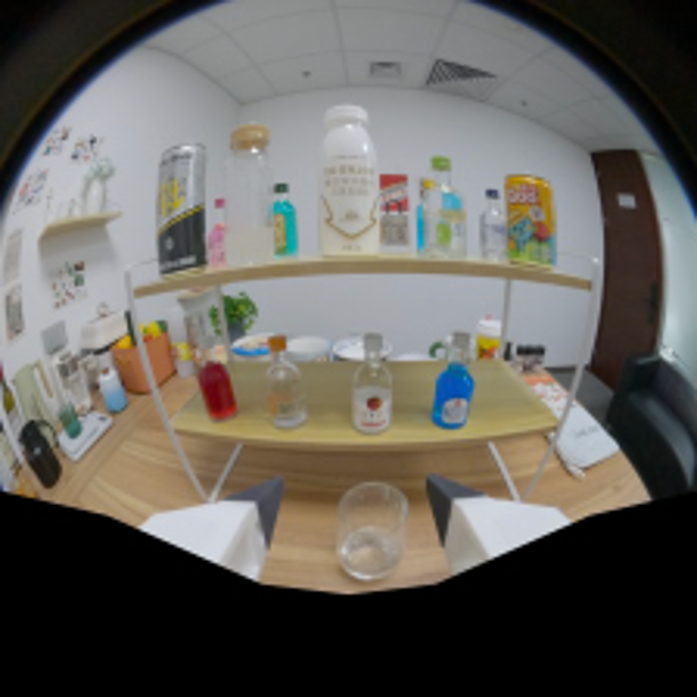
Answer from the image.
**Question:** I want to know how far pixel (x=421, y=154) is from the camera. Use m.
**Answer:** 1.582 m

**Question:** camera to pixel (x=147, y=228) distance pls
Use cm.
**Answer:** 92.3 cm

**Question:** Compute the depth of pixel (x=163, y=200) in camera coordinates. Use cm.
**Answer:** 18.3 cm

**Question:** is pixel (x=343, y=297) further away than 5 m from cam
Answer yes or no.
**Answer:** No

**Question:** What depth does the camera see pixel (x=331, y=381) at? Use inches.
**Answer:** 14.9 in

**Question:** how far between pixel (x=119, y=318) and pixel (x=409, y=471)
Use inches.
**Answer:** 37.2 in

